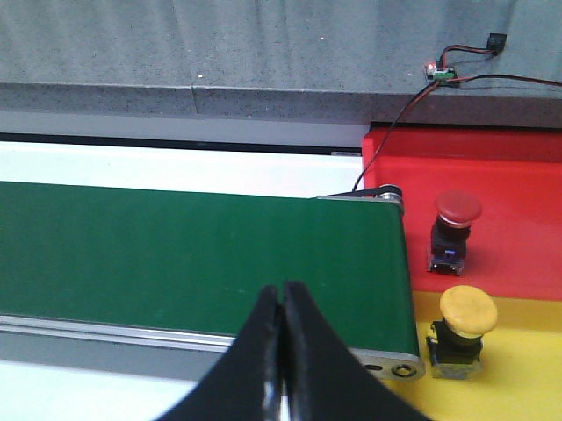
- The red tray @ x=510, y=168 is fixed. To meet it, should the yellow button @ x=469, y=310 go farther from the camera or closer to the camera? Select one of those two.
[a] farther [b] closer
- [a] farther
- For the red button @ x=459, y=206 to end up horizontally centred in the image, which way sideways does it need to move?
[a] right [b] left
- [b] left
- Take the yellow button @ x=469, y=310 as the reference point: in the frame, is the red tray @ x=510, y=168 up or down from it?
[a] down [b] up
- [b] up
